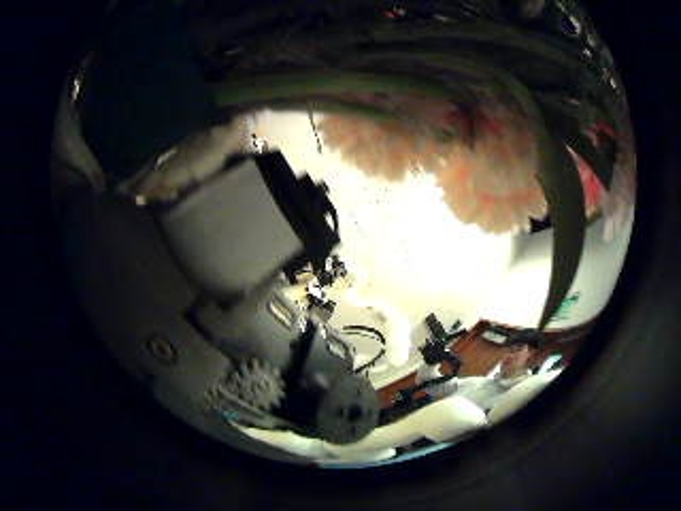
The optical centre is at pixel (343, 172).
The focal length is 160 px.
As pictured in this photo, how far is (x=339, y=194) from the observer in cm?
152.6

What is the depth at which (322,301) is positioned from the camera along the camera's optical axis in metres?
0.370

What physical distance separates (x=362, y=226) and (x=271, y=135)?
1.453 m

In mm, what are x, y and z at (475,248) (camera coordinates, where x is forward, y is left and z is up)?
(1266, -1385, -785)

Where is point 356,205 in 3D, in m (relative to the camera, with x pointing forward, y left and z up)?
(1.481, -0.127, -0.304)

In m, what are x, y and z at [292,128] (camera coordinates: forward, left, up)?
(1.844, 0.599, 0.525)

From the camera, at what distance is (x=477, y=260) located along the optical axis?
120.6 centimetres

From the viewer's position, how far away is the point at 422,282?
3.778ft

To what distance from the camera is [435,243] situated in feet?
4.257

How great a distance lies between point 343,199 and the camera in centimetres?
151.0

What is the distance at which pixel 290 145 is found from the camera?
5.674 ft

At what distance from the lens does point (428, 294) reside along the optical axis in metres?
1.101

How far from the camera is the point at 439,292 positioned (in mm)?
1107
